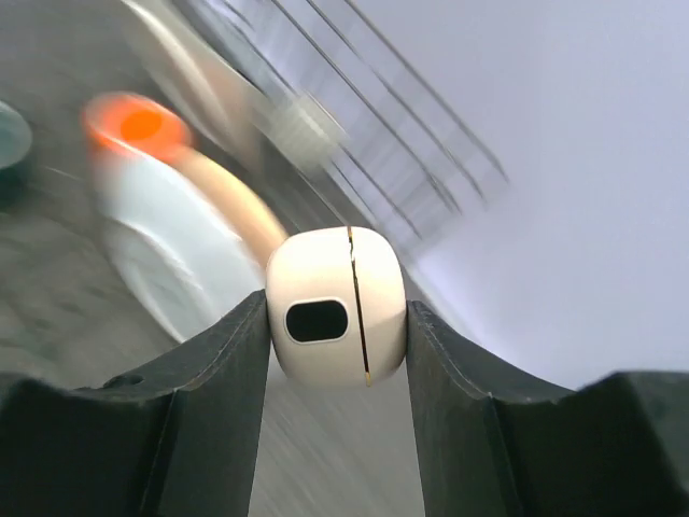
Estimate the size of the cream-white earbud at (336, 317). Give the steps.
True span ≈ 5.0 cm
Edges: (333, 229), (339, 386)
Span in the image = √((339 - 333)² + (386 - 229)²) = 157 px
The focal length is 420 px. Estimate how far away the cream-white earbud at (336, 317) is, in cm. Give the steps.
Depth = focal length × true span / span in the image = 420 × 5.0 / 157 = 13.4 cm
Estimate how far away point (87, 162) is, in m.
0.497
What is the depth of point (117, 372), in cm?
42.2
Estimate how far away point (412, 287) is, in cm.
67.7
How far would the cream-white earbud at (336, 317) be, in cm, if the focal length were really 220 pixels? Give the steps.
Depth = focal length × true span / span in the image = 220 × 5.0 / 157 = 7.0 cm
